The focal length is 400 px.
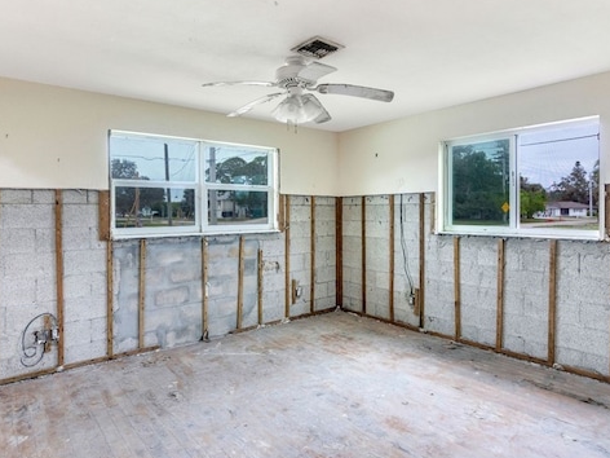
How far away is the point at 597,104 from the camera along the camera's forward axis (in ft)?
12.2

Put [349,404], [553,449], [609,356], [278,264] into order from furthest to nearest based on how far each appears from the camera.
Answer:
[278,264], [609,356], [349,404], [553,449]

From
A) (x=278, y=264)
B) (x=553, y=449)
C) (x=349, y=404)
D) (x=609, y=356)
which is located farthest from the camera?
(x=278, y=264)

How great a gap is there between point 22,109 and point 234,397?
307cm

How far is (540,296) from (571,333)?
392 millimetres

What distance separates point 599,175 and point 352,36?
2609mm

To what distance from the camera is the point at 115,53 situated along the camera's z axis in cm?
286

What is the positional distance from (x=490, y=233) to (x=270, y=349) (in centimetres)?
269

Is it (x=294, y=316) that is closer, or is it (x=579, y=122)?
(x=579, y=122)

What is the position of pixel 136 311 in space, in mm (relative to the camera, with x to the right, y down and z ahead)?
(-1771, 860, 4035)

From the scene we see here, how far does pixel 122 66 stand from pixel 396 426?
3393mm

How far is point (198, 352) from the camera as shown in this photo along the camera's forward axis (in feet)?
13.7

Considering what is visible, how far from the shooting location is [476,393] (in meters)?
3.41

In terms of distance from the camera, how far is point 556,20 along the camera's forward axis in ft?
8.69

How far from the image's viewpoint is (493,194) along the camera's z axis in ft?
15.1

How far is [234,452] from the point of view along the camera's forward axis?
2441 mm

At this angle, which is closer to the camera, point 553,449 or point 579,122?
point 553,449

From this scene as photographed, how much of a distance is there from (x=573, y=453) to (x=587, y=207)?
7.40 ft

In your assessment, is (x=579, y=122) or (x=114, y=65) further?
(x=579, y=122)

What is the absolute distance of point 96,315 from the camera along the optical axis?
3.76m

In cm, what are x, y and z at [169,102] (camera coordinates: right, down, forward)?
(-145, -134, 417)

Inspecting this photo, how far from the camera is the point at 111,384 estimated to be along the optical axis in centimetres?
331

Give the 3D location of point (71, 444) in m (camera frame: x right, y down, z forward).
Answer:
(-1.50, 1.39, 2.43)
